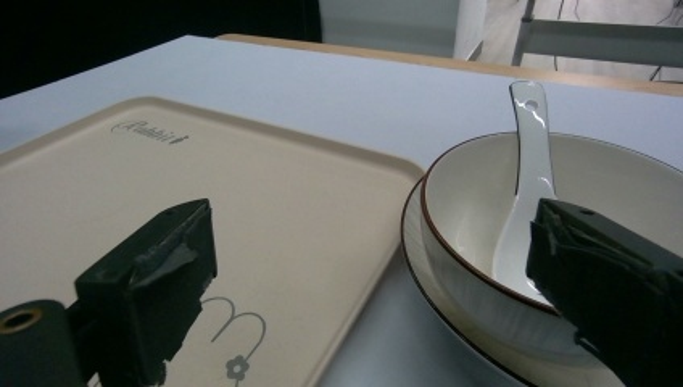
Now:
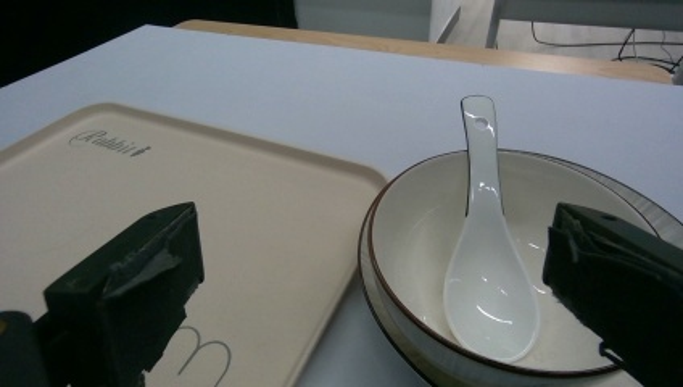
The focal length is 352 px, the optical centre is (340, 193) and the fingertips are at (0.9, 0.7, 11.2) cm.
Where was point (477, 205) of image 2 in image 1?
[526, 189]
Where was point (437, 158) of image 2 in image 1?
[486, 138]
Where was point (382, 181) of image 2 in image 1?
[418, 174]
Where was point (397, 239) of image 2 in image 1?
[445, 217]
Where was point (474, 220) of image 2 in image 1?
[524, 202]
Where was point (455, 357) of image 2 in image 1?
[520, 310]
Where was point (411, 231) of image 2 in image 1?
[457, 210]
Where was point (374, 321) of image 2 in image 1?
[420, 296]
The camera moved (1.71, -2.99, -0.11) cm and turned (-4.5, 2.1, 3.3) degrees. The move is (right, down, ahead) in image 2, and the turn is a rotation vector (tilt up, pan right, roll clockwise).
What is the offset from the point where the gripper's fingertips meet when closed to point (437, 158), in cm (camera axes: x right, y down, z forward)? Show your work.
Same point in image 1: (486, 138)
Lens distortion: small
Corrected for the turn = (486, 138) rotated by (4.5, -2.1, -3.3) degrees = (469, 102)
Shift in y = 102 - 158 = -56 px
Pixels from centre = 102 - 193 = -91 px
Depth = (focal length * move down - pixels from centre * move ahead) / shift = (352 * (-2.99) - (-91) * (-0.11)) / (-56) = (-1052.48 - 10.01) / (-56) = -1062.49 / (-56) = 19.0 cm
Right of the camera = (x - centre x) * depth / focal length = (437 - 340) * 19.0 / 352 = 5.2 cm
Down from the camera = (y - centre y) * depth / focal length = (158 - 193) * 19.0 / 352 = -1.9 cm
Offset = (right, down, depth) - fingertips = (5.2, -1.9, 19.0) - (0.9, 0.7, 11.2) = (4.3, -2.6, 7.8) cm
Between the fingers? no
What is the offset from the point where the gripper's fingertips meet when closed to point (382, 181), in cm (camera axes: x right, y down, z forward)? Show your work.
Same point in image 1: (418, 174)
Lens distortion: small
Corrected for the turn = (418, 174) rotated by (4.5, -2.1, -3.3) degrees = (403, 142)
Shift in y = 142 - 181 = -39 px
Pixels from centre = 142 - 193 = -51 px
Depth = (focal length * move down - pixels from centre * move ahead) / shift = (352 * (-2.99) - (-51) * (-0.11)) / (-39) = (-1052.48 - 5.61) / (-39) = -1058.09 / (-39) = 27.1 cm
Right of the camera = (x - centre x) * depth / focal length = (382 - 340) * 27.1 / 352 = 3.2 cm
Down from the camera = (y - centre y) * depth / focal length = (181 - 193) * 27.1 / 352 = -0.9 cm
Offset = (right, down, depth) - fingertips = (3.2, -0.9, 27.1) - (0.9, 0.7, 11.2) = (2.3, -1.6, 15.9) cm
Between the fingers? no
